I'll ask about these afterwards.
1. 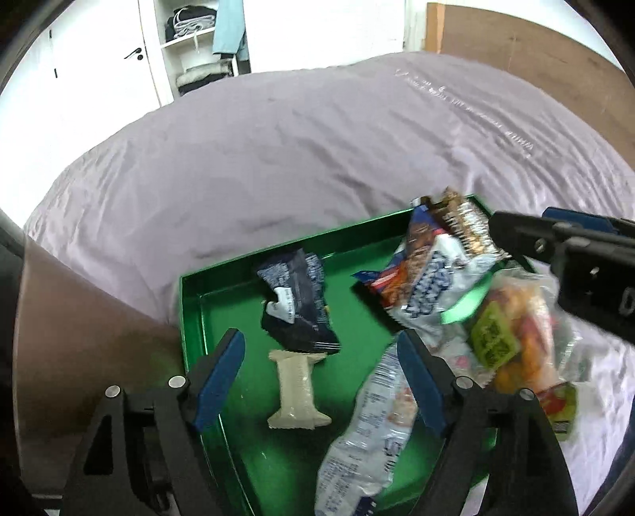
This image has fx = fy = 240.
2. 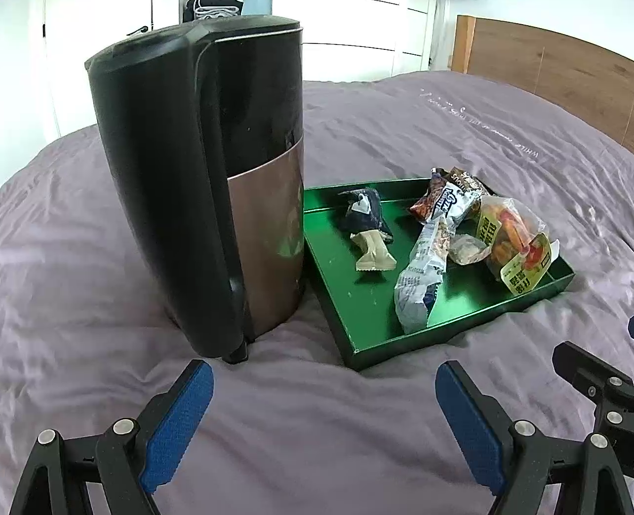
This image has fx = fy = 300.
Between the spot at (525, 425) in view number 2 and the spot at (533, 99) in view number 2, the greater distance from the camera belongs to the spot at (533, 99) in view number 2.
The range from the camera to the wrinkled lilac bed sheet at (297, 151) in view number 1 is twenty-eight centimetres.
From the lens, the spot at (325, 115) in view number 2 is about sixty-one centimetres away.
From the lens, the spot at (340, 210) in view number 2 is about thirty-six centimetres away.
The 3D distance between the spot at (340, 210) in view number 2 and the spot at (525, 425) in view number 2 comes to thirty-two centimetres.
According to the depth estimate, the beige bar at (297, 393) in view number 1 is thirteen centimetres from the camera.
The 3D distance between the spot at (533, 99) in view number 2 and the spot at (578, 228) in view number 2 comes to fifty-seven centimetres.
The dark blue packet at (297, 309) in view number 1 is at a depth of fifteen centimetres.
